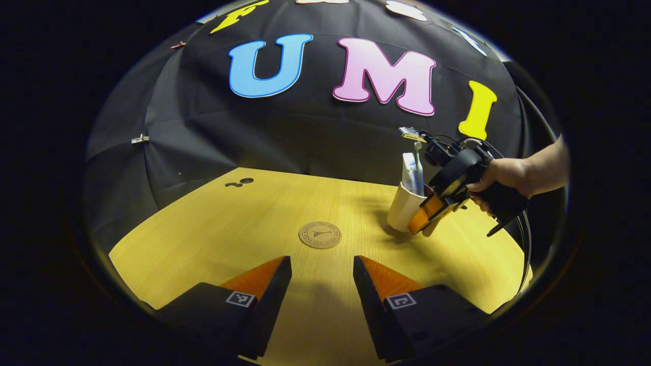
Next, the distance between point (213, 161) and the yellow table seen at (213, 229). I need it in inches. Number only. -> 17.4
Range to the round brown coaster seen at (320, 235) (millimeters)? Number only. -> 311
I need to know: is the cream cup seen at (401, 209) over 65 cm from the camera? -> No
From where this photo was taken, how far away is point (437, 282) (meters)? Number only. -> 0.177
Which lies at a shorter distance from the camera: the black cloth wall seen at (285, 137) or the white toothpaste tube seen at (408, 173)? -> white toothpaste tube
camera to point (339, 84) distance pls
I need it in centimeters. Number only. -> 42.0
